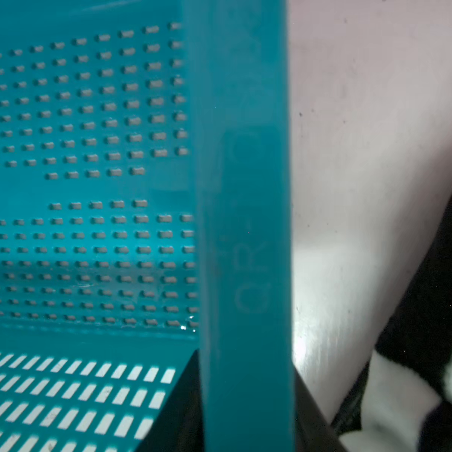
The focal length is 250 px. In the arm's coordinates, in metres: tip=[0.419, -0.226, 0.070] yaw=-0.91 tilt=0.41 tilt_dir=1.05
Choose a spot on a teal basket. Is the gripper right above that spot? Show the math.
Teal basket: at (83, 181)
Where the gripper would land: (249, 314)
Error right in the picture ≈ -0.092 m
Error up in the picture ≈ 0.068 m
Picture right, in the arm's axes = (cos(yaw), sin(yaw)) = (cos(-0.91), sin(-0.91)) = (0.614, -0.790)
Picture up, in the arm's axes = (-sin(yaw), cos(yaw)) = (0.790, 0.614)
Move = error right * picture right + error up * picture up = -0.092 * (0.614, -0.790) + 0.068 * (0.790, 0.614) = (-0.003, 0.114) m
Target = tip + move = (0.419, -0.226) + (-0.003, 0.114) = (0.416, -0.112) m
Length of the move = sqrt((-0.003)^2 + 0.114^2) = 0.114 m
Lined up (within 0.02 m)? 0.114 >= 0.02, so no
